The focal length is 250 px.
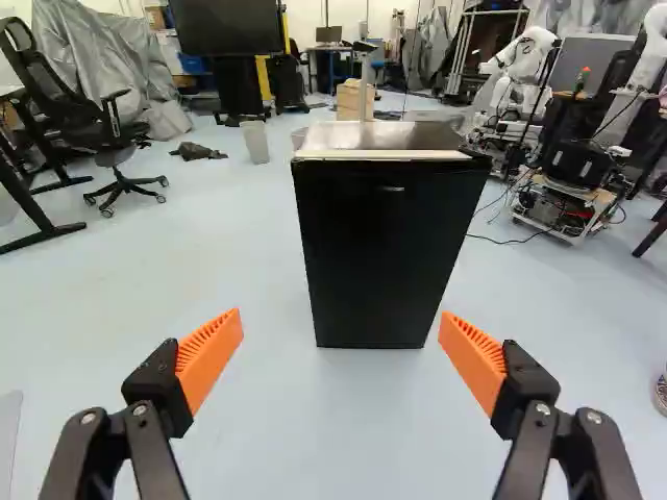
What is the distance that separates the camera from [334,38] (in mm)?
5448

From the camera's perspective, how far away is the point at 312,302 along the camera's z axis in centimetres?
87.2

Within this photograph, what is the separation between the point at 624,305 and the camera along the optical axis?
4.069 ft

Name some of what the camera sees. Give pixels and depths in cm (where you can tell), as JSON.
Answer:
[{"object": "pale blue floor", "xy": [261, 417], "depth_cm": 84.7}, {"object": "black mesh office chair", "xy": [63, 99]}, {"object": "light wooden box", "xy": [354, 102]}, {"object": "whitish bin", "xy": [255, 141], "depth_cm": 259.5}]

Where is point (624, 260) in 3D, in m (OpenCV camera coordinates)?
(1.746, -0.008, 1.509)

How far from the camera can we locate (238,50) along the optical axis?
3.255 meters

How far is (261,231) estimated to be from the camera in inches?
67.81

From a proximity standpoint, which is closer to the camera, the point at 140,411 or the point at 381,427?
the point at 140,411

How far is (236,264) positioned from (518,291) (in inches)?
62.33

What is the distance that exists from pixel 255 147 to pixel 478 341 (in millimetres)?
2989

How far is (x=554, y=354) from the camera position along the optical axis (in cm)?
104.7

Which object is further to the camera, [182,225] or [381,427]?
[182,225]

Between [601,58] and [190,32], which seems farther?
[190,32]

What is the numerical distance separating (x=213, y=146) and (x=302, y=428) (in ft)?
11.818

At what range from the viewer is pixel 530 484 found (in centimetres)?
7.6

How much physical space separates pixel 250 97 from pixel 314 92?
380.7cm

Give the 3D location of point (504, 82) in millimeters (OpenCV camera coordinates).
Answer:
(1315, -1486, 2014)

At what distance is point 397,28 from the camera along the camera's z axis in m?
6.848
